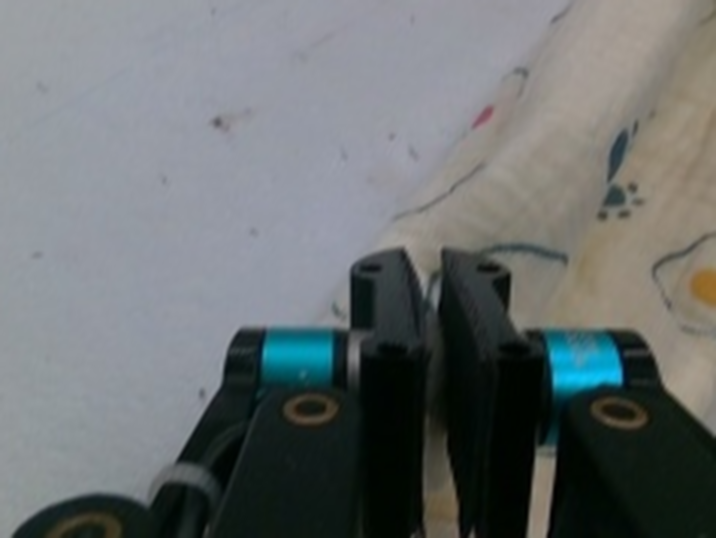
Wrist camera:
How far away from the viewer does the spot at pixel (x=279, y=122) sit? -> 20.1 cm.
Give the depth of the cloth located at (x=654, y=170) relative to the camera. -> 20.0 cm.
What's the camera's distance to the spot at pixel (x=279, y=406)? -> 7.1 cm.
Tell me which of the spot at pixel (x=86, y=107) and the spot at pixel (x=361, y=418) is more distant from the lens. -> The spot at pixel (x=86, y=107).
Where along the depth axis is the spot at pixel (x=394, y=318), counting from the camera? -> 8.7 cm.
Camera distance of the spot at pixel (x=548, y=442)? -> 8.1 cm.
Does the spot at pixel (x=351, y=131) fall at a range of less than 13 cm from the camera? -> No.
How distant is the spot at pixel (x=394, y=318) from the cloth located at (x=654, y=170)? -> 14.6 cm.
